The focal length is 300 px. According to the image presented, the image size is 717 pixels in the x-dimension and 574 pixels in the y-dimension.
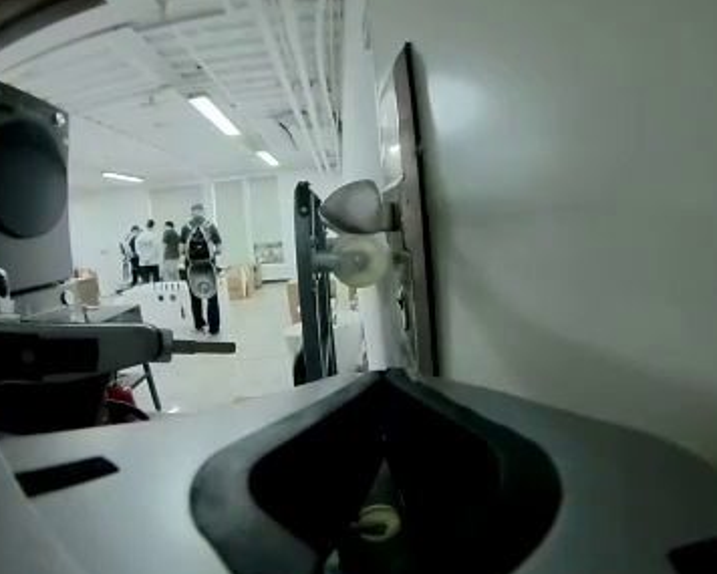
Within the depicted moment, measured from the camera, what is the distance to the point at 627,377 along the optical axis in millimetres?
62

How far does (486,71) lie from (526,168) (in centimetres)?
4.6

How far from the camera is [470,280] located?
5.86 inches

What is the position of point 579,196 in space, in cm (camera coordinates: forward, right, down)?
(6.8, 6.0, -2.2)

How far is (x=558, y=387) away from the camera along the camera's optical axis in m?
0.09

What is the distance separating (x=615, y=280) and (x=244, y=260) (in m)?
5.87

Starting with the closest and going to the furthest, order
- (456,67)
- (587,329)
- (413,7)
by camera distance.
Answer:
1. (587,329)
2. (456,67)
3. (413,7)

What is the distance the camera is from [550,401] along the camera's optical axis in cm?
9.6

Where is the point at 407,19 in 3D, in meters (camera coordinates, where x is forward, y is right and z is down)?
(0.161, 0.032, -0.187)

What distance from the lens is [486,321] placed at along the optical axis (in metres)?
0.14

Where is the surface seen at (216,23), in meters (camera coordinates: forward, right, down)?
(1.560, -1.071, -1.788)

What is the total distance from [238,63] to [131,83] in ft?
3.52

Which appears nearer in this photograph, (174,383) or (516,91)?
(516,91)

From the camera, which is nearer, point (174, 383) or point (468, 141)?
point (468, 141)

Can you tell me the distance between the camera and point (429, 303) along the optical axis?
0.694 feet

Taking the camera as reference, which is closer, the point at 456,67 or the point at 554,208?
the point at 554,208

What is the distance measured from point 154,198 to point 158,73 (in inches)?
131.72

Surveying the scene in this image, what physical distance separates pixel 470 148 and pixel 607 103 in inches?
2.97

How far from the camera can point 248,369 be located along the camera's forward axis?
108.78 inches

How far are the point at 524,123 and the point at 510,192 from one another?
0.085 ft

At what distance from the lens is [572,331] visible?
0.08 meters

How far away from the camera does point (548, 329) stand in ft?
0.30

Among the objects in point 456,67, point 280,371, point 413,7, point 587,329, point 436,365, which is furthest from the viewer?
point 280,371
